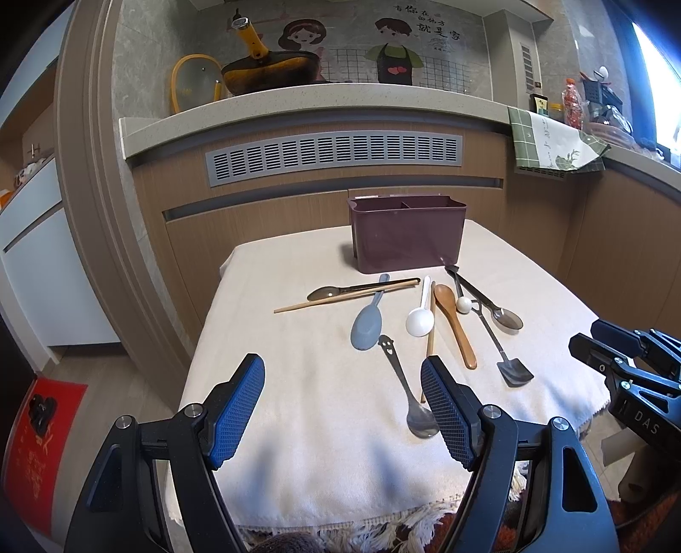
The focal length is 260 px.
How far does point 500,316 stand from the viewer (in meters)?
0.293

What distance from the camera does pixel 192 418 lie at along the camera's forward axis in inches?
2.67

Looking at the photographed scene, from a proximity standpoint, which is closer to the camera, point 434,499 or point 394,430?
point 434,499

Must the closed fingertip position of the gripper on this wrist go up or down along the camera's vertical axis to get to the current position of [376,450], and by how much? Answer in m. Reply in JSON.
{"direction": "down", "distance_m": 0.097}

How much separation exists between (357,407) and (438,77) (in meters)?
1.316

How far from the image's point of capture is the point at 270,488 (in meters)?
0.152

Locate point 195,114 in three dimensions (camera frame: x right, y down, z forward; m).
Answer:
(-0.296, -0.352, 0.383)

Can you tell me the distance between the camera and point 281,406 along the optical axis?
22.4 centimetres

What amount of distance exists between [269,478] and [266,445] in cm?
3.3

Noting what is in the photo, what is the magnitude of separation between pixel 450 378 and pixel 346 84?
545mm

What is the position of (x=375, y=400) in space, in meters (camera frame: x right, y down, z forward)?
(0.032, 0.104, 0.226)

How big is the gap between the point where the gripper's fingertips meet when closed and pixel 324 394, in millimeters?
125

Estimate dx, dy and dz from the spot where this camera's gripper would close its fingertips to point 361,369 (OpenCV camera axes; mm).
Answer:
(20, 49, 128)

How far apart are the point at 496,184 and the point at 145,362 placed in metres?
1.098

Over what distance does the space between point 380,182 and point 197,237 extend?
0.448m

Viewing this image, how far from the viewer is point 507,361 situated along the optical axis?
242 mm

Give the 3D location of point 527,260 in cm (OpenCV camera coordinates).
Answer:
(37.0, -5.3, 42.6)

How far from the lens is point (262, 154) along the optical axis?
18.96 inches

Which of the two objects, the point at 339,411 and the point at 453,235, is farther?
the point at 453,235

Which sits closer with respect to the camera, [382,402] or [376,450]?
[376,450]

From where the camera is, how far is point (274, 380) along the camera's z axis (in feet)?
0.823

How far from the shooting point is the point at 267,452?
0.181 meters

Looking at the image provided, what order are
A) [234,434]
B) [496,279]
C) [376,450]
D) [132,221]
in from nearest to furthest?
1. [234,434]
2. [376,450]
3. [496,279]
4. [132,221]

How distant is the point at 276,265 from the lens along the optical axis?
0.464 metres

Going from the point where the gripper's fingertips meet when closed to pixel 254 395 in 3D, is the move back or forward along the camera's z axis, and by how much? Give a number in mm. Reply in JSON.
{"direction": "back", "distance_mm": 30}

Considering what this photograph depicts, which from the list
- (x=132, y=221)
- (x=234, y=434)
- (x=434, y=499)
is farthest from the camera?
(x=132, y=221)

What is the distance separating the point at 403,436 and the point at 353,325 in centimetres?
14.4
